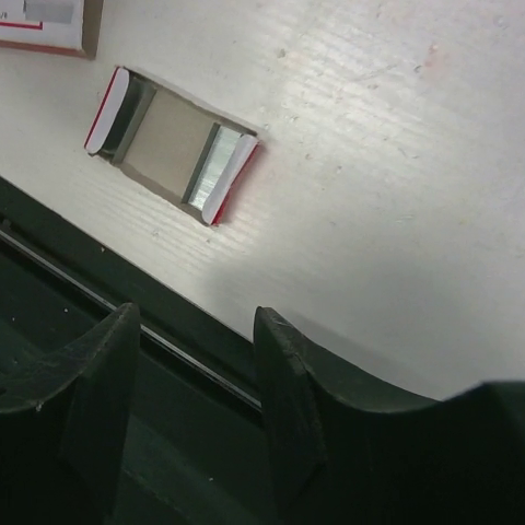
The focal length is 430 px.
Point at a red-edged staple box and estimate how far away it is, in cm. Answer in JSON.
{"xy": [168, 142], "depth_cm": 18.1}
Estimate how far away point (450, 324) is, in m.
0.16
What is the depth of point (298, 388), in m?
0.09
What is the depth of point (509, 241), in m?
0.15
